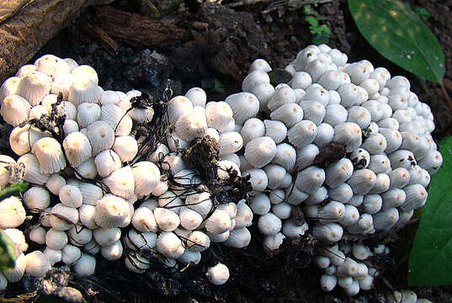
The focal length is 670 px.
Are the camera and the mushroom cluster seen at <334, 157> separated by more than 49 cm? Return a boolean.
False
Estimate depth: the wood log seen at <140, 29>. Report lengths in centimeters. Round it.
I'd say 26 cm.
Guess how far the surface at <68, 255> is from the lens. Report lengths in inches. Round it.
The camera is 8 in from the surface at <68, 255>.
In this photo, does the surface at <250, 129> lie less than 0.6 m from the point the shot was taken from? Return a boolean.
True
